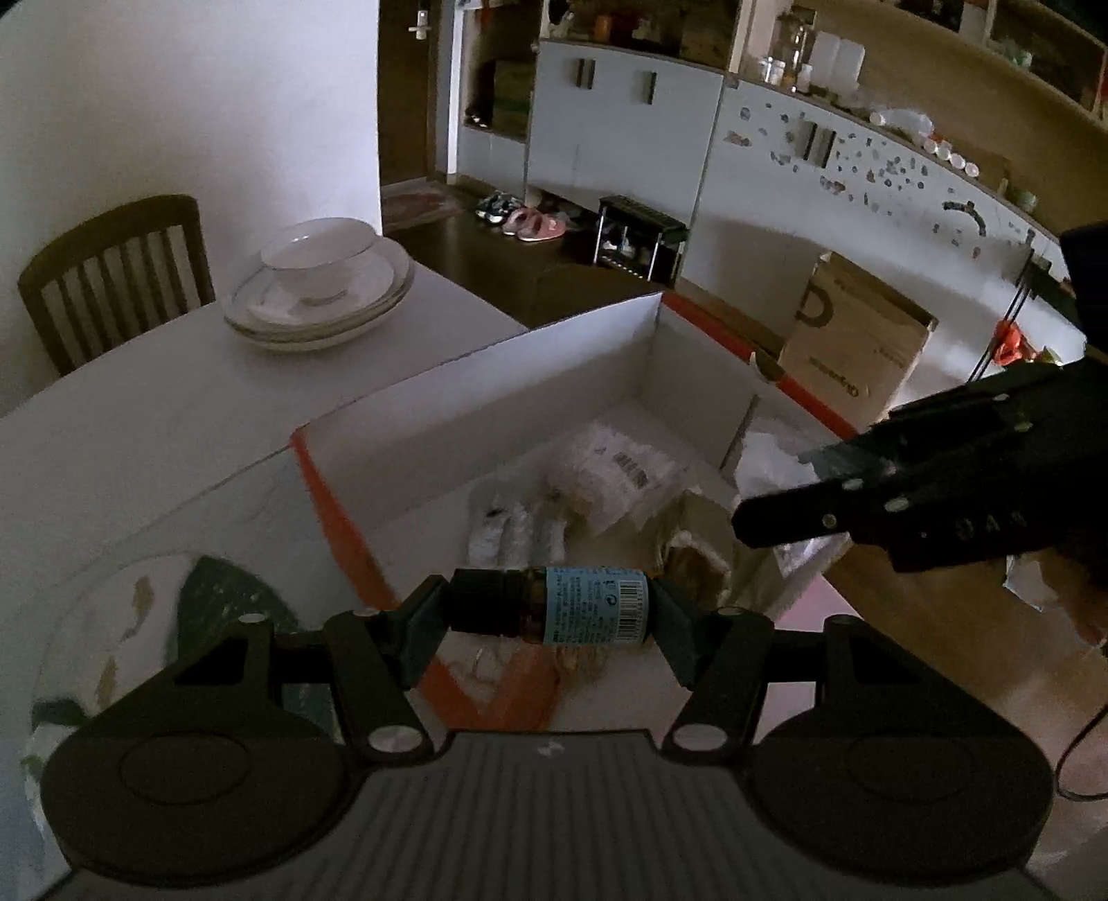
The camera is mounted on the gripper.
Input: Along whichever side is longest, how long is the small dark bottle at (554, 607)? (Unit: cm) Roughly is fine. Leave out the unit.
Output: 5
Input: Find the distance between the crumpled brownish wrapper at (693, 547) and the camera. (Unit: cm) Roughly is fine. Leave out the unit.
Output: 29
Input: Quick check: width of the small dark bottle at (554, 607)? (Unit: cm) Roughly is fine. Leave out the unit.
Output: 2
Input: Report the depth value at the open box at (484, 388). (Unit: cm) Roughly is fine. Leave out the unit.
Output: 31
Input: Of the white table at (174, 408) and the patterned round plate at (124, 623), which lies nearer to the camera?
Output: patterned round plate
